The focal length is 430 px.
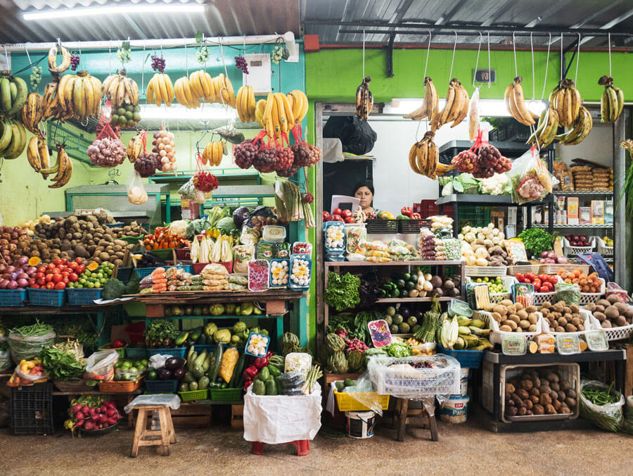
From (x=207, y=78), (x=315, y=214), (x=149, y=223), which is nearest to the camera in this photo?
(x=207, y=78)

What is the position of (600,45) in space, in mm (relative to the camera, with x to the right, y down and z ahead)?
(3691, -2502, 5559)

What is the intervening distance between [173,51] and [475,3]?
3.20 meters

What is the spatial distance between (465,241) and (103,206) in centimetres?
561

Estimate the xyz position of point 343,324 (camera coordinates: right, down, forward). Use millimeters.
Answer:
(283, 899, 4461)

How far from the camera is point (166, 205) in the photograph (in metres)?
7.41

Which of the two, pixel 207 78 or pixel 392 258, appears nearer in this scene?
pixel 207 78

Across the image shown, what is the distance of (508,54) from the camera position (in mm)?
4582

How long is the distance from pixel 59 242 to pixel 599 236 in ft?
25.8

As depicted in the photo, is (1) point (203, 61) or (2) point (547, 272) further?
(2) point (547, 272)

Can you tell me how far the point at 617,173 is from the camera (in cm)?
491

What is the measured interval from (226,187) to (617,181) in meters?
5.35

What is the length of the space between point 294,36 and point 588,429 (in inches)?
180

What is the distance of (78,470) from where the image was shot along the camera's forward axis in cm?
318

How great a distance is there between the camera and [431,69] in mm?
4496

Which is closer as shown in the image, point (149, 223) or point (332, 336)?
point (332, 336)

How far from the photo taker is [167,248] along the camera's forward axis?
4.71 meters

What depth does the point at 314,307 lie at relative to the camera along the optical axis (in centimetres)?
451

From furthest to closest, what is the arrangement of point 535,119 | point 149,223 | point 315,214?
point 149,223 > point 535,119 > point 315,214

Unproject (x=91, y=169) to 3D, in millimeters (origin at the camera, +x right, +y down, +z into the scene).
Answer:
(-4265, -1298, 8086)

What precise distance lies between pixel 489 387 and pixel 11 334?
443 cm

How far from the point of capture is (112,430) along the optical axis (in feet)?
12.6

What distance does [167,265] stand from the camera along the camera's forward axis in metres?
4.46
